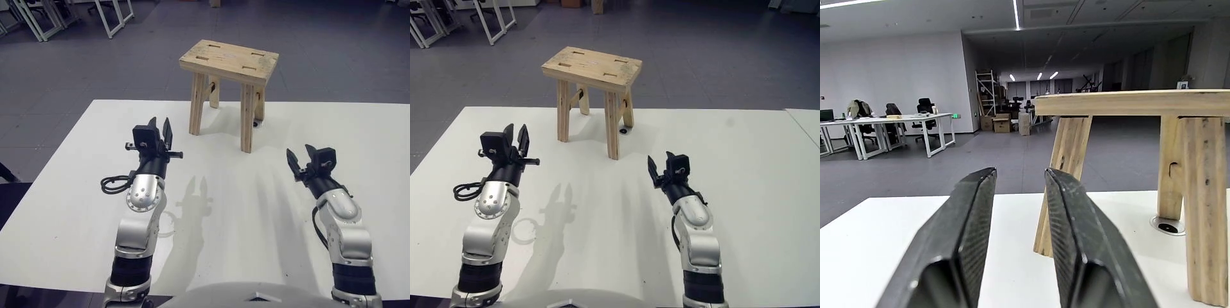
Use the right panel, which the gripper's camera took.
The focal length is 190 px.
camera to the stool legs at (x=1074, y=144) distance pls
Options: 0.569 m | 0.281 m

0.281 m

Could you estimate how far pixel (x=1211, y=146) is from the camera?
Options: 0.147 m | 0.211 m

0.211 m

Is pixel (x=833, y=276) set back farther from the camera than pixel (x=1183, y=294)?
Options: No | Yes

Yes

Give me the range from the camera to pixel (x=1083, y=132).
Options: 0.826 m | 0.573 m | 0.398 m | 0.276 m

0.276 m

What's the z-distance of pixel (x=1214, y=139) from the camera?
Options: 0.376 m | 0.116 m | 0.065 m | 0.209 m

0.209 m

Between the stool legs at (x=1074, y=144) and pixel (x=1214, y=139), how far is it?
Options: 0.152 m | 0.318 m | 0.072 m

0.152 m

